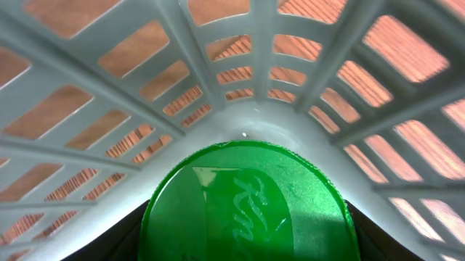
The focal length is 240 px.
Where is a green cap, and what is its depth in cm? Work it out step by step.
Location: (245, 205)
Edge pixels: (150, 200), (342, 200)
Size in the image = 342 - 150 = 192 px
True size ~ 5.7 cm
Depth = focal length * true size / size in the image = 240 * 5.7 / 192 = 7.1 cm
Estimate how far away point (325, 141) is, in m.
0.150
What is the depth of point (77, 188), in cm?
12.5
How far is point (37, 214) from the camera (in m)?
0.120
